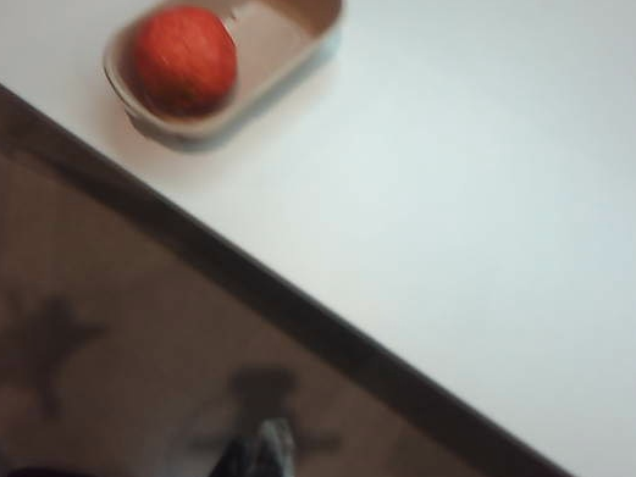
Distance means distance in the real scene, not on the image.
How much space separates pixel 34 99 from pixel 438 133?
328 mm

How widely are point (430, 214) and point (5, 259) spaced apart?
41.91 inches

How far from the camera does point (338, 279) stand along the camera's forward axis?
41.0 cm

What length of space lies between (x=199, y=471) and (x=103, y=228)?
1.770ft

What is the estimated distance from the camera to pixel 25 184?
4.019 ft

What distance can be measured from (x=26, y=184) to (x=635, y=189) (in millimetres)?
1193

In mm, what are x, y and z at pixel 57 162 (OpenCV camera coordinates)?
(-583, -170, 1238)

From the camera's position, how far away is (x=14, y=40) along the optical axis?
46.1 centimetres

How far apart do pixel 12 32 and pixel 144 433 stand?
0.826m

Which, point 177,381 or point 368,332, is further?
point 177,381

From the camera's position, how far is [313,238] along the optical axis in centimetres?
41.9

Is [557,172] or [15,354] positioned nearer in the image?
[557,172]

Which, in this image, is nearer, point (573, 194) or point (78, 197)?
point (573, 194)

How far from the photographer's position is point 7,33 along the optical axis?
463 millimetres

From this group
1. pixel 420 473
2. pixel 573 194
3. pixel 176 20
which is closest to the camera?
pixel 176 20

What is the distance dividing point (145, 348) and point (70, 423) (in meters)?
0.196

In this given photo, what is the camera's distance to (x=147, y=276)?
1167 millimetres

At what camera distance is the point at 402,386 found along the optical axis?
1105 mm

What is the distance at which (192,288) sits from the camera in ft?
3.805

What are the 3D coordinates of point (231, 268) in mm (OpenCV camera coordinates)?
(-184, 65, 1172)

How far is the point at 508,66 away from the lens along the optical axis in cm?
47.1

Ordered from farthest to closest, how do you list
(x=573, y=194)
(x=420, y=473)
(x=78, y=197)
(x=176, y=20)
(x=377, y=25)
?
(x=78, y=197)
(x=420, y=473)
(x=377, y=25)
(x=573, y=194)
(x=176, y=20)

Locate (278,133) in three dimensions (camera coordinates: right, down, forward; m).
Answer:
(-0.031, -0.085, 0.444)
